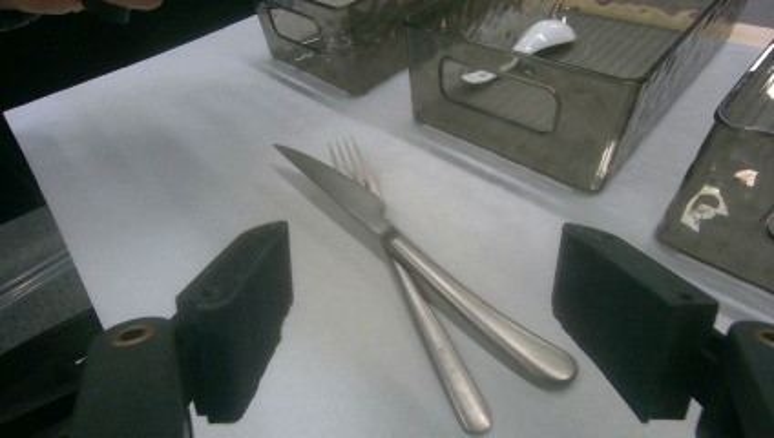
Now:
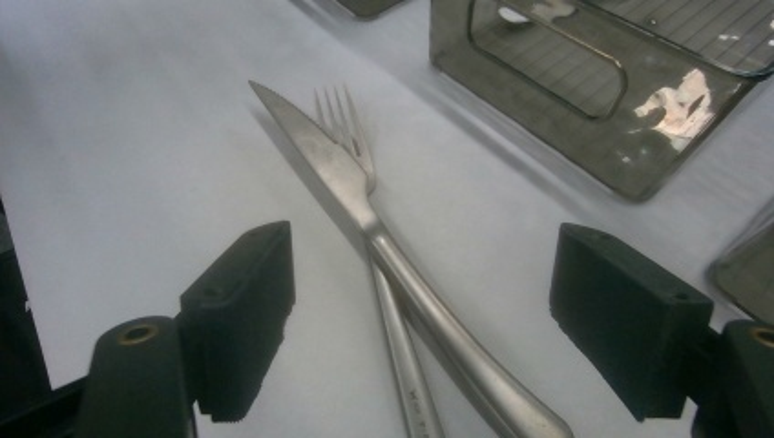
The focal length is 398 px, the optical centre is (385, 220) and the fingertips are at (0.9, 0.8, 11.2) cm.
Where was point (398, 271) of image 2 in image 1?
[415, 261]
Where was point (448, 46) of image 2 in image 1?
[427, 104]
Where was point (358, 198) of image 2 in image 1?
[373, 214]
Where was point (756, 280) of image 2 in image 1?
[693, 232]
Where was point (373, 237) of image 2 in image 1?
[390, 239]
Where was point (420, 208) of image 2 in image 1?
[424, 220]
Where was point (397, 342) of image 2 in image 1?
[419, 314]
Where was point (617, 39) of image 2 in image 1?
[548, 74]
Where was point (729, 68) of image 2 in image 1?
[622, 77]
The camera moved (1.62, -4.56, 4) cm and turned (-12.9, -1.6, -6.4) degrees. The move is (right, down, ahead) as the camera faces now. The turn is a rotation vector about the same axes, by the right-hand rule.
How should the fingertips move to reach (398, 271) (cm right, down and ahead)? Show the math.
Match in image 1: (415, 261)
Lens distortion: small
Without the rotation = (415, 261) rotated by (12.9, 1.6, 6.4) degrees = (427, 175)
Disparity in y = 175 - 271 = -96 px
Pixels from centre = 175 - 220 = -45 px
Depth = (focal length * move down - pixels from centre * move ahead) / disparity = (398 * (-4.56) - (-45) * 4) / (-96) = (-1814.88 - (-180)) / (-96) = -1634.88 / (-96) = 17.0 cm
Right of the camera = (x - centre x) * depth / focal length = (398 - 385) * 17.0 / 398 = 0.6 cm
Down from the camera = (y - centre y) * depth / focal length = (271 - 220) * 17.0 / 398 = 2.2 cm
Offset = (right, down, depth) - fingertips = (0.6, 2.2, 17.0) - (0.9, 0.8, 11.2) = (-0.3, 1.4, 5.8) cm
Would the fingertips close on that exact spot? no
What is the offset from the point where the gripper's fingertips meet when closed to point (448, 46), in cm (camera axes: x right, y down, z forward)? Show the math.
Match in image 1: (427, 104)
Lens distortion: small
Without the rotation = (427, 104) rotated by (12.9, 1.6, 6.4) degrees = (462, 4)
Disparity in y = 4 - 46 = -42 px
Pixels from centre = 4 - 220 = -216 px
Depth = (focal length * move down - pixels from centre * move ahead) / disparity = (398 * (-4.56) - (-216) * 4) / (-42) = (-1814.88 - (-864)) / (-42) = -950.88 / (-42) = 22.6 cm
Right of the camera = (x - centre x) * depth / focal length = (448 - 385) * 22.6 / 398 = 3.6 cm
Down from the camera = (y - centre y) * depth / focal length = (46 - 220) * 22.6 / 398 = -9.9 cm
Offset = (right, down, depth) - fingertips = (3.6, -9.9, 22.6) - (0.9, 0.8, 11.2) = (2.7, -10.7, 11.4) cm
Would the fingertips close on that exact spot? no
